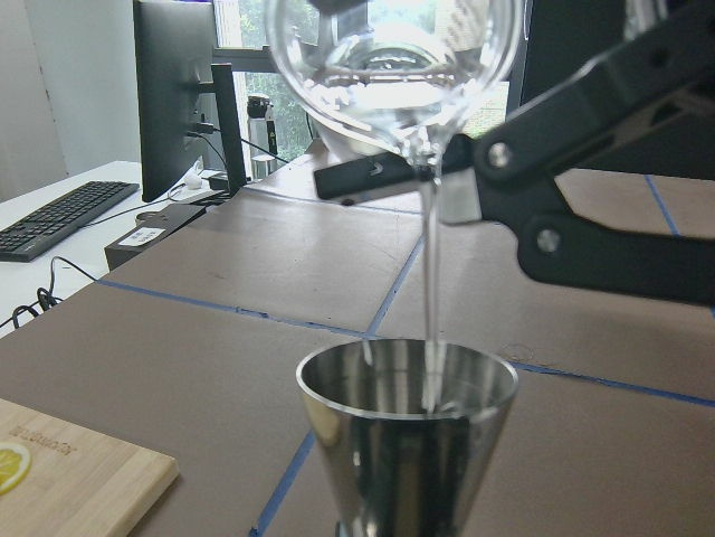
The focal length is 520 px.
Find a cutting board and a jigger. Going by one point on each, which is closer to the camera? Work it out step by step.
Cutting board: at (91, 483), depth ≈ 39.7 cm
Jigger: at (373, 418), depth ≈ 16.7 cm
Depths: 16.7 < 39.7
Closer: jigger
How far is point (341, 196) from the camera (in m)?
0.151
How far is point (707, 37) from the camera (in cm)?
9.1
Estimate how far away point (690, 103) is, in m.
0.101
